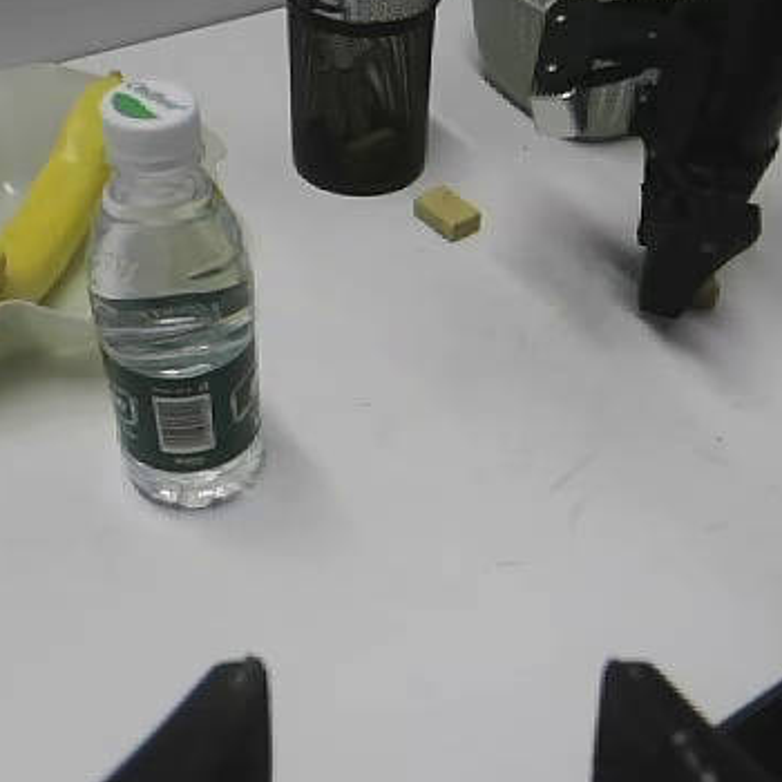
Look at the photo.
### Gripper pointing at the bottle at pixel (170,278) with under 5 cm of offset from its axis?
No

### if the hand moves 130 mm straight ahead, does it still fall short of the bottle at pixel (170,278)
Yes

